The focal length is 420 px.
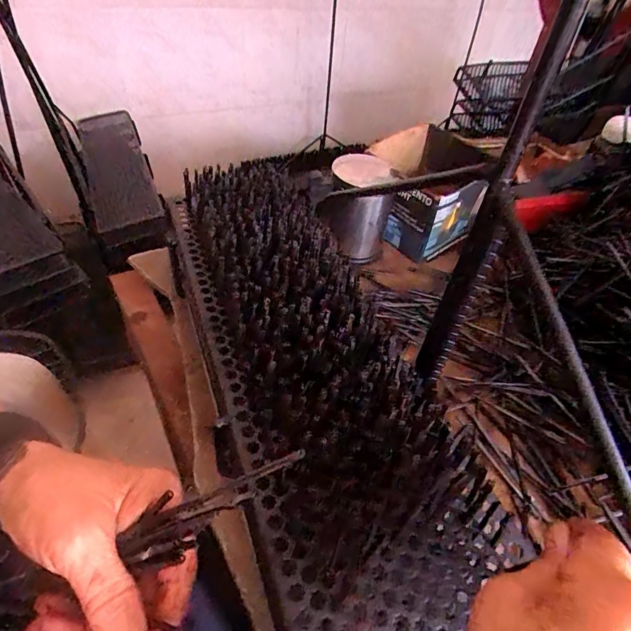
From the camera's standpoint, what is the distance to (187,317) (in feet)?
1.500

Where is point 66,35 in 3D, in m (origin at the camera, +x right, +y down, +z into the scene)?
(-0.711, -0.802, 1.202)

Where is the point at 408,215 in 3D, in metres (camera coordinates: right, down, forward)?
(0.118, -0.127, 0.537)

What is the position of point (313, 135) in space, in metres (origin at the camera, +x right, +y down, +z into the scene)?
(-0.007, -0.734, 1.710)

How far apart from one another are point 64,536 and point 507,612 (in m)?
0.179

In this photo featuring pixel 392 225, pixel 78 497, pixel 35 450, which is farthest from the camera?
pixel 392 225

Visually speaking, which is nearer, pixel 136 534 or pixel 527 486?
pixel 136 534

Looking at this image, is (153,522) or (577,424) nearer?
(153,522)

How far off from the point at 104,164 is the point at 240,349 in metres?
1.178

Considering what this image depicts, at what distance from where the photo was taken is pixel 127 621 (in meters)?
0.178

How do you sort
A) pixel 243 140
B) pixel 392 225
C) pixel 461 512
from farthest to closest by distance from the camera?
pixel 243 140
pixel 392 225
pixel 461 512

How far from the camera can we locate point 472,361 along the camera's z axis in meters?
0.444

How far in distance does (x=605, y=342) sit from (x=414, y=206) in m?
0.254

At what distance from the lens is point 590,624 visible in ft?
0.409

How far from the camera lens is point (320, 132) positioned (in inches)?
65.79

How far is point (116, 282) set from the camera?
1.576 feet

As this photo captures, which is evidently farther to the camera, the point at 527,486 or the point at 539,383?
the point at 539,383

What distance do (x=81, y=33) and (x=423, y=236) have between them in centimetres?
125.9

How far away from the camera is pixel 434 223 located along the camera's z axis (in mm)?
521

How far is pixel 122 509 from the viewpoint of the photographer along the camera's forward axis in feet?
0.668

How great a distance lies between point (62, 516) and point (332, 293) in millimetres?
212

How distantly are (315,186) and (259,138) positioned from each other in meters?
1.287

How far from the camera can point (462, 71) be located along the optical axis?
103.2cm
